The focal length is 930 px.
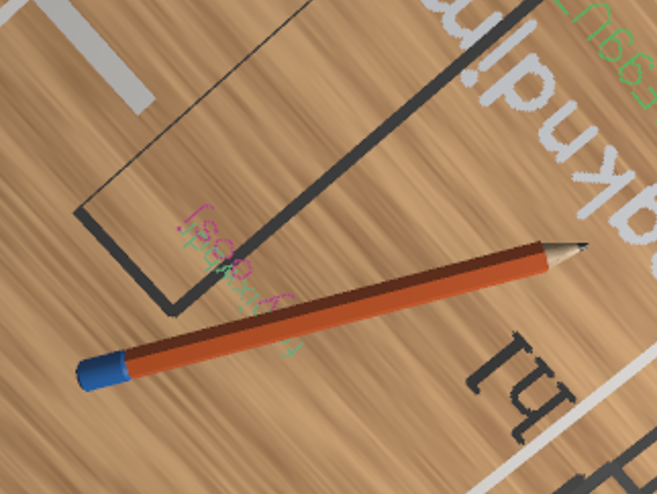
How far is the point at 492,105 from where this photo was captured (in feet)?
0.702

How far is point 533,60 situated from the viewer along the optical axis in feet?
0.695

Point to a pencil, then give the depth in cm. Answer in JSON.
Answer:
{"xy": [323, 313], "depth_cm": 21.8}

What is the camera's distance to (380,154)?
0.216 m

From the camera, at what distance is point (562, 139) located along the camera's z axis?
21.6 cm

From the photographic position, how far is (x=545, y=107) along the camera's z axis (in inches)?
8.43

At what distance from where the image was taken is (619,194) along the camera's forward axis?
0.718 feet
